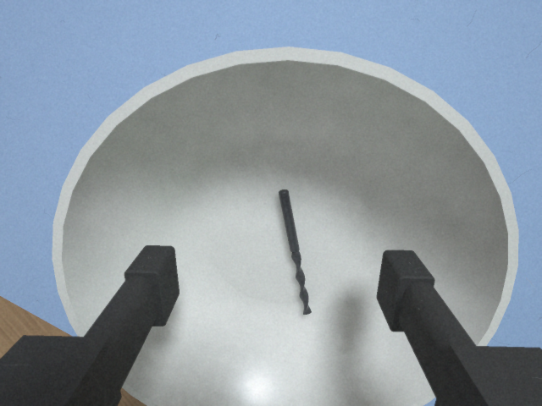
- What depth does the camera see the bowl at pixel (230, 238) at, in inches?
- about 5.5 inches
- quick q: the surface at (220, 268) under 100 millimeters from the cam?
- no
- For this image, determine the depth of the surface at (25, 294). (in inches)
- about 6.2 inches
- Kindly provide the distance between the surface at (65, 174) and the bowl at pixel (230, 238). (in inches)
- about 2.8 inches
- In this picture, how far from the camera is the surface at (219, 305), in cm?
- about 15.1 centimeters
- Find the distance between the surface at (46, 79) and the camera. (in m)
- about 0.121 meters
